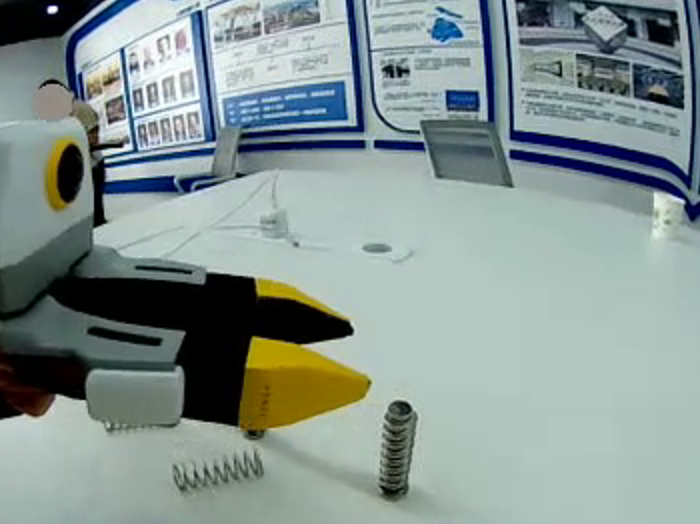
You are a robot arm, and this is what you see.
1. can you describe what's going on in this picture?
a gripper with black and yellow fingers reaches in from the left over a big white table with some metal springs on it. further back there are cables, a paper cup and a couple of chairs. the walls behind are covered in blue-framed display boards with photos and text.
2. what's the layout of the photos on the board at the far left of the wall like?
it has small portrait-style photos lined up in rows.
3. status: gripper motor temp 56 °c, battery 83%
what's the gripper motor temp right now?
the gripper motor is at 56 °c.
4. For the log: distance between the loose spring located at (217, 471) and point (1, 279) (metres)? Just the number.
0.161
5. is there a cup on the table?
yes, there's a light-coloured cup over at the right edge.
